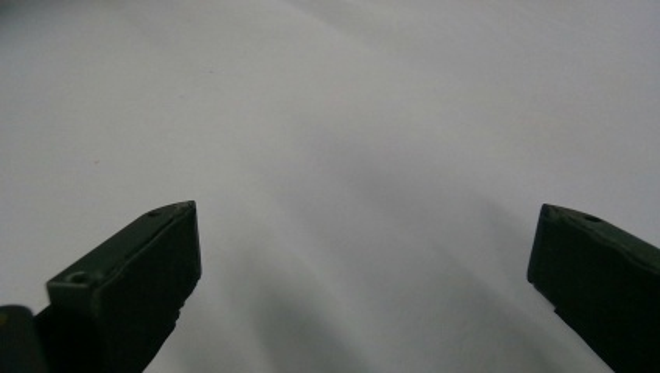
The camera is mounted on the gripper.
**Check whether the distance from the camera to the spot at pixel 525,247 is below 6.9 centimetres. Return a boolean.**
False

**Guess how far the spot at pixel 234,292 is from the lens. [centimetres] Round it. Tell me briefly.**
I'd say 11 centimetres.

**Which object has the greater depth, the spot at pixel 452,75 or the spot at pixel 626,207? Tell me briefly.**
The spot at pixel 452,75 is further away.

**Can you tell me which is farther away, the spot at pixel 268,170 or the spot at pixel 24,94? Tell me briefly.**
The spot at pixel 24,94 is further away.

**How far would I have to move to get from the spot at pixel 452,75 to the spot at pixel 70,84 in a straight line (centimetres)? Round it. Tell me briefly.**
Just about 21 centimetres.

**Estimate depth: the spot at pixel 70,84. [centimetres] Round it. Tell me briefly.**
That's 19 centimetres.

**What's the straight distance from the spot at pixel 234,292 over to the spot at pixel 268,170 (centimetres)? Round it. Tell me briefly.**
Estimated: 5 centimetres.

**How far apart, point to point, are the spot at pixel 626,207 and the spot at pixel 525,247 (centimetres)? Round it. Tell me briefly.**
Approximately 4 centimetres.

